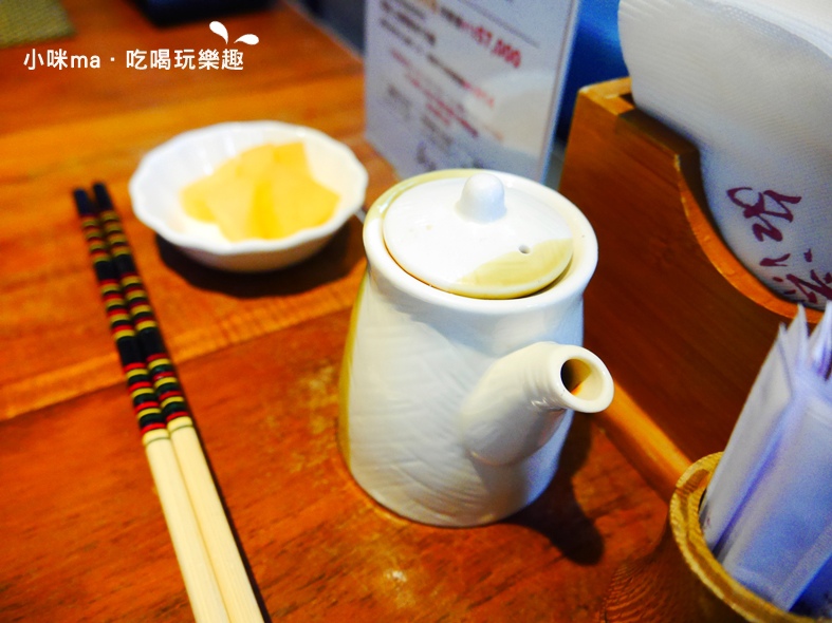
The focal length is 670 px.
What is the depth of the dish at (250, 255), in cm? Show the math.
Opposite edges: (127, 191), (366, 191)
Actual span ~ 9.6 cm
Span in pixels = 366 - 127 = 239 px
Depth = focal length * actual span / span in pixels = 670 * 9.6 / 239 = 26.9 cm
